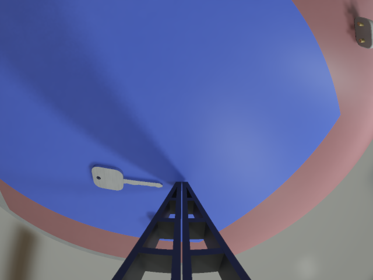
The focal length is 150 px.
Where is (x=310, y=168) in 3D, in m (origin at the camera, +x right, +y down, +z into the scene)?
(0.184, 0.042, 0.165)

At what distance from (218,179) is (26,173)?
0.204 metres

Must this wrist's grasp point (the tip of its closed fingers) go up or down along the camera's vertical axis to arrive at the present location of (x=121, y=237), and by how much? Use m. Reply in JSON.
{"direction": "down", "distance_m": 0.118}

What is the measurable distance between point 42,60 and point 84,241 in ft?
1.040

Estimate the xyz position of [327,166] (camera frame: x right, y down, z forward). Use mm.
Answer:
(267, 51, 187)

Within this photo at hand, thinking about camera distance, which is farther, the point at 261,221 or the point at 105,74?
the point at 261,221

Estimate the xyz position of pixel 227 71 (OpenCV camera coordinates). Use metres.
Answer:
(0.023, -0.039, 0.076)

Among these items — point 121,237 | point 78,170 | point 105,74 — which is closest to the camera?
point 105,74

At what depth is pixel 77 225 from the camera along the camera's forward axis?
157 millimetres

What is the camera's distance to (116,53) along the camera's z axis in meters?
0.061

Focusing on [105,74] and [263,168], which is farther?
[263,168]

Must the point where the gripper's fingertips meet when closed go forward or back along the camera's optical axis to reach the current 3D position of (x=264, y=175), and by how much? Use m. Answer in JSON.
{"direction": "forward", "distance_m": 0.020}

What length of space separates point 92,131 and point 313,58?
170 mm

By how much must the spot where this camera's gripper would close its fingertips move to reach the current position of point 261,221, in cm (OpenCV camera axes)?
(15.5, 12.7, 12.3)

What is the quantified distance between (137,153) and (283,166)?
0.493ft

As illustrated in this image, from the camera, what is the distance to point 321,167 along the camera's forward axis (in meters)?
0.178

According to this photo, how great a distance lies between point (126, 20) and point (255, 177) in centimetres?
16.7

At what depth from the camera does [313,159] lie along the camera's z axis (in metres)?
0.153

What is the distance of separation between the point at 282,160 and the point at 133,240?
0.246 meters

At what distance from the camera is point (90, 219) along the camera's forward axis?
145 mm

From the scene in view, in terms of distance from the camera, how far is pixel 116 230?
0.168m

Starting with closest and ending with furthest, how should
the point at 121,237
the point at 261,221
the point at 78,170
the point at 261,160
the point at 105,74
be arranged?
the point at 105,74
the point at 78,170
the point at 261,160
the point at 121,237
the point at 261,221

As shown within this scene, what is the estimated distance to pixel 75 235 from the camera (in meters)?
0.185

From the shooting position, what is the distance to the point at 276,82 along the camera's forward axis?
0.273ft

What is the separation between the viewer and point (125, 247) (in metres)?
0.221

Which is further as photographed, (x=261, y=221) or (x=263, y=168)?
(x=261, y=221)

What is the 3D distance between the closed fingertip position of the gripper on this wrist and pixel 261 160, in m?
0.076
